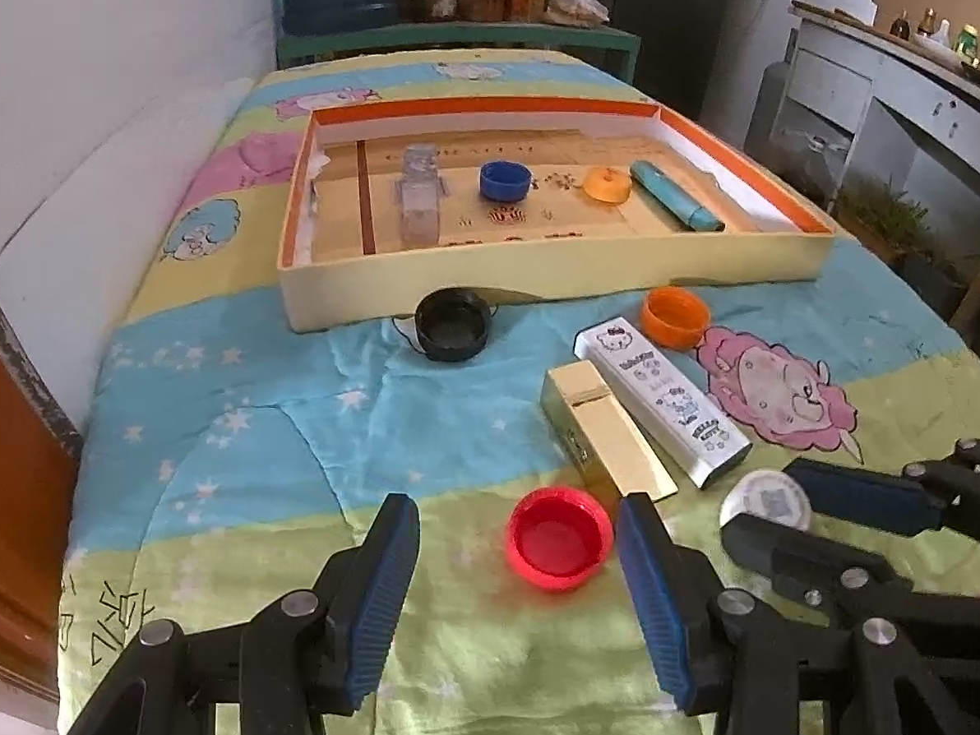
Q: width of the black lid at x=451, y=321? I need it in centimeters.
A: about 3.0cm
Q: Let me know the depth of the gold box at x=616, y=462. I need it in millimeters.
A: about 151mm
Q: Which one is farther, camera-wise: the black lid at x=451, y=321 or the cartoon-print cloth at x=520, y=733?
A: the black lid
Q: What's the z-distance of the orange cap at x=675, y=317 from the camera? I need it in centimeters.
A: about 22.5cm
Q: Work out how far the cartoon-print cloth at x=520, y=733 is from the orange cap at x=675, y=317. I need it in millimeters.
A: about 182mm
